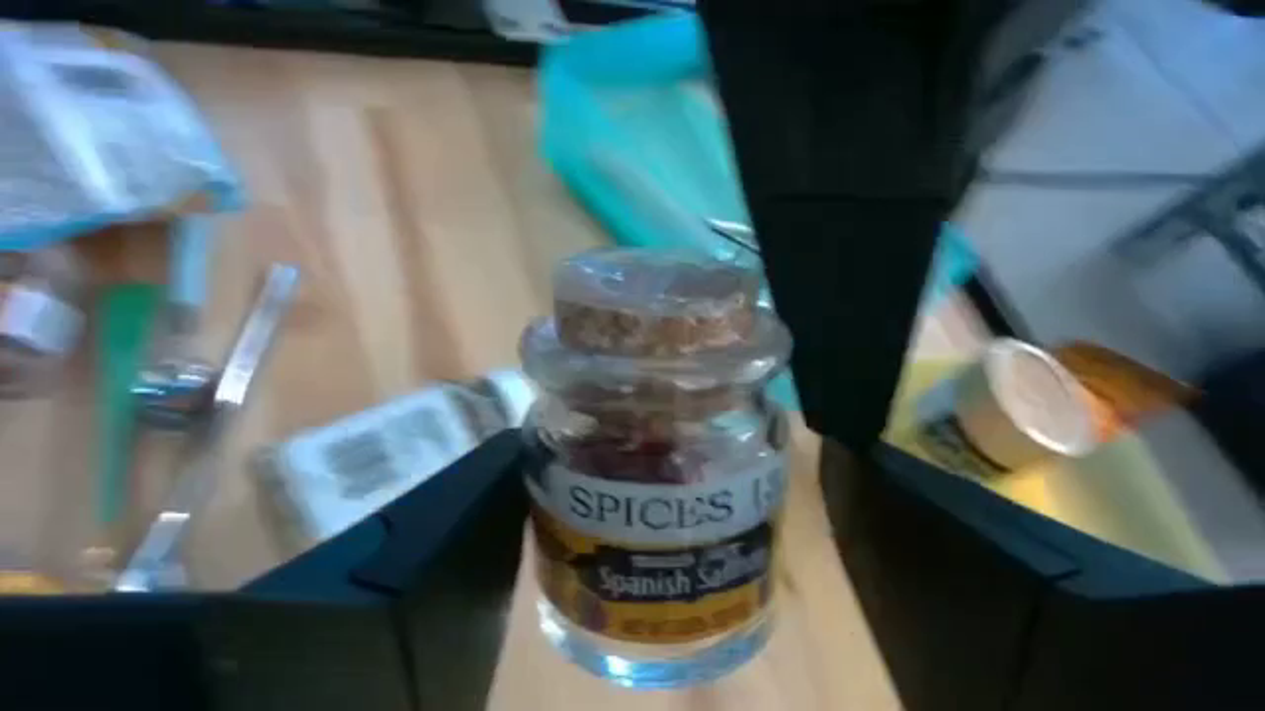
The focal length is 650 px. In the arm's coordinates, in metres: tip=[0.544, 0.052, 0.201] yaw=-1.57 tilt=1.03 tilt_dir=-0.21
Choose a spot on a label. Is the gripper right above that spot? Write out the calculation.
Label: at (657, 550)
Spot straight below the gripper: (692, 461)
Gap right in the picture ≈ -0.012 m
Gap up in the picture ≈ -0.021 m
Picture right, in the arm's axes = (cos(yaw), sin(yaw)) = (cos(-1.57), sin(-1.57)) = (0.001, -1.000)
Picture up, in the arm's axes = (-sin(yaw), cos(yaw)) = (1.000, 0.001)
Move = gap right × picture right + gap up × picture up = -0.012 × (0.001, -1.000) + (-0.021) × (1.000, 0.001) = (-0.021, 0.012) m
New position = tip + move = (0.544, 0.052) + (-0.021, 0.012) = (0.523, 0.064) m
Distance to move = √((-0.021)² + 0.012²) = 0.024 m
Lined up (within 0.02 m)? 0.024 ≥ 0.02, so no
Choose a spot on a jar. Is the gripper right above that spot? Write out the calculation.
Jar: at (657, 352)
Spot straight below the gripper: (692, 461)
Gap right in the picture ≈ -0.017 m
Gap up in the picture ≈ 0.000 m
Picture right, in the arm's axes = (cos(yaw), sin(yaw)) = (cos(-1.57), sin(-1.57)) = (0.001, -1.000)
Picture up, in the arm's axes = (-sin(yaw), cos(yaw)) = (1.000, 0.001)
Move = gap right × picture right + gap up × picture up = -0.017 × (0.001, -1.000) + 0.000 × (1.000, 0.001) = (0.000, 0.017) m
New position = tip + move = (0.544, 0.052) + (0.000, 0.017) = (0.544, 0.069) m
Distance to move = √(0.000² + 0.017²) = 0.017 m
Lined up (within 0.02 m)? 0.017 < 0.02, so yes
